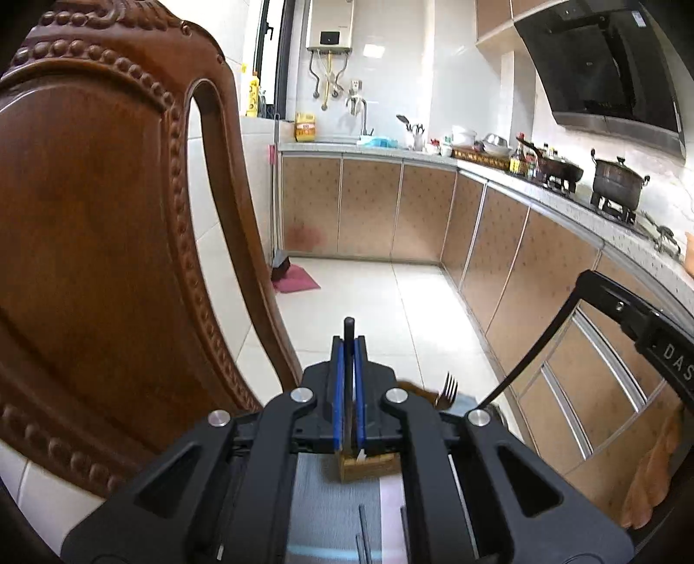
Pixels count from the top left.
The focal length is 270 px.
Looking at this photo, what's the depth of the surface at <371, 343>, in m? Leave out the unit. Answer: 1.22
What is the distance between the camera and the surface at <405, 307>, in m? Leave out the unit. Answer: 1.46
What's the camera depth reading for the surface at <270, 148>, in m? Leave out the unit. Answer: 1.20
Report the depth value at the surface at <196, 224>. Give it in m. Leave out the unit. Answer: 0.69
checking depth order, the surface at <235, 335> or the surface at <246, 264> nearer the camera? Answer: surface at <246, 264>
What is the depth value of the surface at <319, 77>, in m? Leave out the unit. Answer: 1.63
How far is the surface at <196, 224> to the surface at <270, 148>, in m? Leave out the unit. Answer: 0.71
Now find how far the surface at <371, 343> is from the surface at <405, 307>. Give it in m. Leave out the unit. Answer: 0.36
